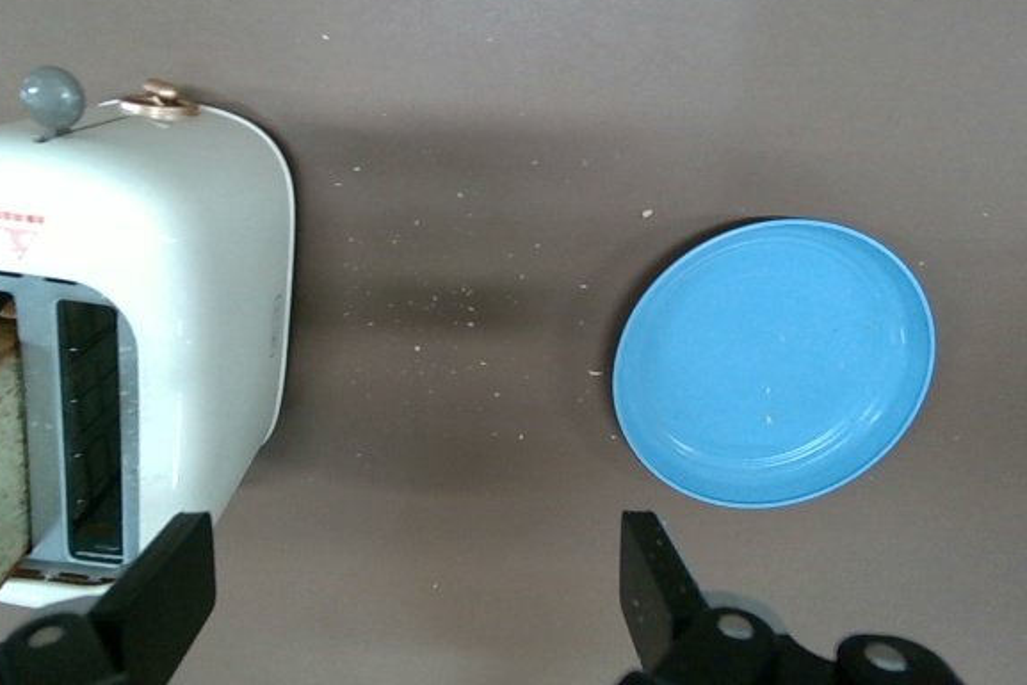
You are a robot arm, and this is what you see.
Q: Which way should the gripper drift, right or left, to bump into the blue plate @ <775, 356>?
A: right
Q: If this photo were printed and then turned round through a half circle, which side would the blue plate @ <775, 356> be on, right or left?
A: left
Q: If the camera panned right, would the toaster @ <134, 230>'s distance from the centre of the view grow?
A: yes
